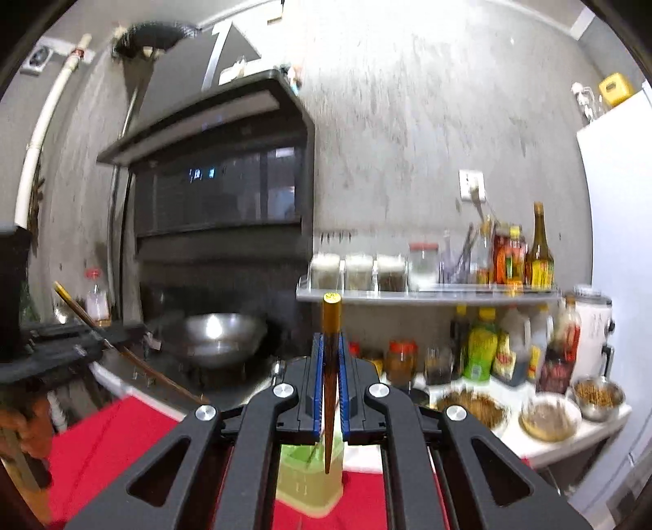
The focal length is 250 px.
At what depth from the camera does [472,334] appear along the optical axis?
668mm

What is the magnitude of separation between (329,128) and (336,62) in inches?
12.99

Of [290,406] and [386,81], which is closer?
[290,406]

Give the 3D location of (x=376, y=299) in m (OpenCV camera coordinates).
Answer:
(0.120, 0.053, 0.631)

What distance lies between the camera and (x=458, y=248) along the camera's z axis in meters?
0.61

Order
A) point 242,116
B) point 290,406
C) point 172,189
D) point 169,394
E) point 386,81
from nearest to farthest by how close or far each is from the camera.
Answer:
point 290,406 < point 169,394 < point 242,116 < point 386,81 < point 172,189

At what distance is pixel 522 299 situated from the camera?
0.55 metres

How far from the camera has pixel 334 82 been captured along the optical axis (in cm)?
71.9

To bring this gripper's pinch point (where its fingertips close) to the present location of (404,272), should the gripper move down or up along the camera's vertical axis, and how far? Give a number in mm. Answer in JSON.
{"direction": "up", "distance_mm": 52}

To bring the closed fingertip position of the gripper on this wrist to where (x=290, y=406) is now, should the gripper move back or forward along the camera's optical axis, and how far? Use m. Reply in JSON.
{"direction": "back", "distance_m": 0.058}

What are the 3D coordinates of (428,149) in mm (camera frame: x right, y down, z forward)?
(317, -414, 684)

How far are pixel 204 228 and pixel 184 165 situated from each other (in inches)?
11.60

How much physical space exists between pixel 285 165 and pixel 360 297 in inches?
18.52

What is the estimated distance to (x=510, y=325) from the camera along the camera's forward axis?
0.62 m

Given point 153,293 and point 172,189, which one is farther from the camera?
point 153,293

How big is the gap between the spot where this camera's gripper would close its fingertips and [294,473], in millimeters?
272

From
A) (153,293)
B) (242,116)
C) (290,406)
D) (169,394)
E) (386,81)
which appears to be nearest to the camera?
(290,406)

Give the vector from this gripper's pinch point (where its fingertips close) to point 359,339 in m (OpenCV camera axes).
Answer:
(0.097, 0.163, 0.671)

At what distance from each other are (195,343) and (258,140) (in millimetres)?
726

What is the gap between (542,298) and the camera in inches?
20.64

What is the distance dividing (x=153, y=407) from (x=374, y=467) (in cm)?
56.5

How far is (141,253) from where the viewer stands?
96.3 centimetres

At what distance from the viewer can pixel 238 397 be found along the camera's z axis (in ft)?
1.98

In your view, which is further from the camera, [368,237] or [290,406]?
[368,237]

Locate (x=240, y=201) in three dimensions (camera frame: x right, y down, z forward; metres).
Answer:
(-0.300, -0.260, 0.784)

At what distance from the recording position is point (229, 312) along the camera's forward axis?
894 mm

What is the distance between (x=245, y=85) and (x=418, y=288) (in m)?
0.69
